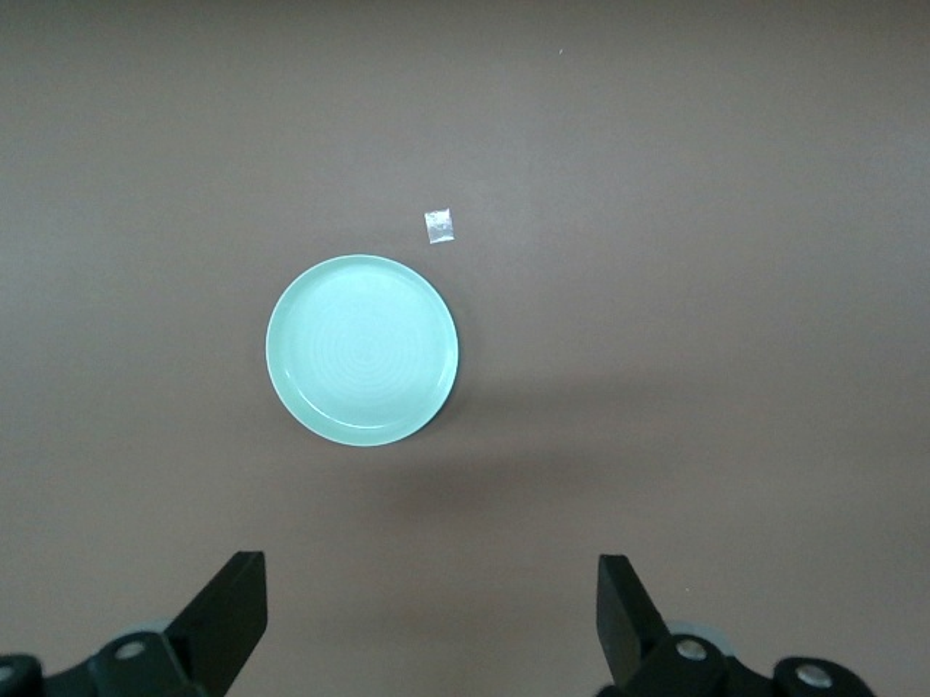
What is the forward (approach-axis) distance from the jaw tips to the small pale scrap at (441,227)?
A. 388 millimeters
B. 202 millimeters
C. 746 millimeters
A
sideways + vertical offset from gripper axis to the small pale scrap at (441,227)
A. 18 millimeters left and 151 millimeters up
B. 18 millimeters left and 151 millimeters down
A
